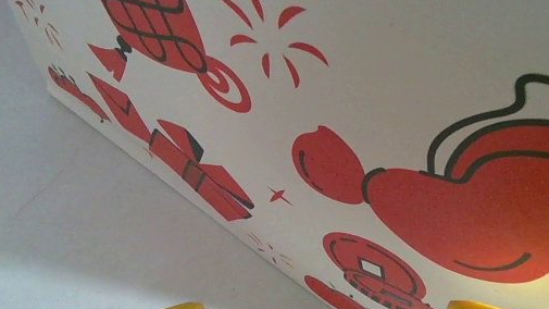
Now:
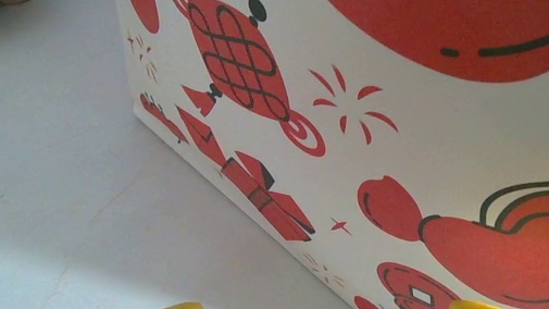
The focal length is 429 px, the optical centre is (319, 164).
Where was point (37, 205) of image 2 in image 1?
out of view
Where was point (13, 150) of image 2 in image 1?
out of view
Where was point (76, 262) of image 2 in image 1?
out of view
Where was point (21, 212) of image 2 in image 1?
out of view
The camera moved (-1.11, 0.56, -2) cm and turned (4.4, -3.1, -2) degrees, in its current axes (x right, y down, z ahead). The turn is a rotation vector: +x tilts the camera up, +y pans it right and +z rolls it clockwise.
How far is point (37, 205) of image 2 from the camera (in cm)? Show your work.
Match in image 1: out of view, so can't triangulate
Depth by eye ≈ 20.4 cm
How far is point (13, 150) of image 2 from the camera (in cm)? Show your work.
Match in image 1: out of view, so can't triangulate
Depth by eye ≈ 21.6 cm
